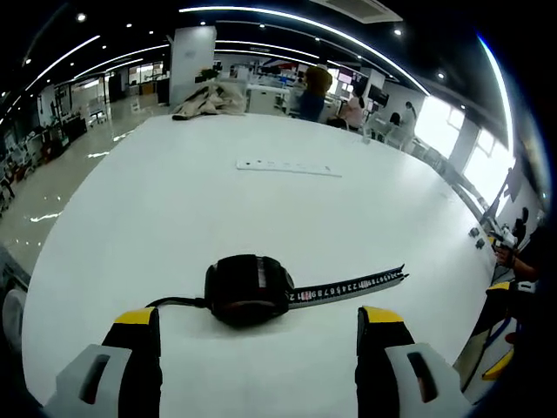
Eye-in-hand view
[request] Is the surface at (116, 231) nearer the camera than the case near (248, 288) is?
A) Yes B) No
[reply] B
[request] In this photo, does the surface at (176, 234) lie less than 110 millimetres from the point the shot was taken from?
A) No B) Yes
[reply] A
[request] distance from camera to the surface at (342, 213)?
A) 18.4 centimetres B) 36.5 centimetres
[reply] B
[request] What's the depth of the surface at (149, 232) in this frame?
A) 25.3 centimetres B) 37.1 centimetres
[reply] A
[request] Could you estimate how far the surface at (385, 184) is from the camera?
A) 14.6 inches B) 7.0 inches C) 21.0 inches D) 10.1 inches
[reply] C
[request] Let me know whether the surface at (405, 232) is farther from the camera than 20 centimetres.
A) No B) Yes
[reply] B
